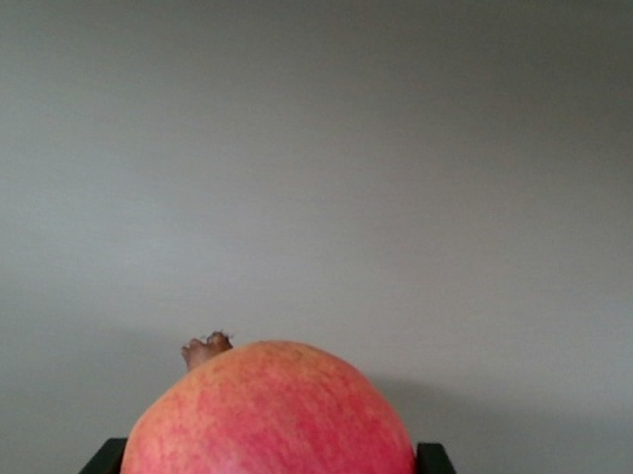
| the red pomegranate at pixel [269, 441]-the spot at [555, 70] closer to camera | The red pomegranate at pixel [269, 441] |
| the spot at [314, 336] z-depth | 25.2 centimeters |
| the spot at [318, 463] distance from viewpoint | 11.4 centimeters |
| lens-to-spot at [126, 47] distance | 28.1 centimeters |
| measured depth of the spot at [592, 108] | 26.6 centimeters |
| the spot at [271, 28] distance to camera | 27.9 centimeters |
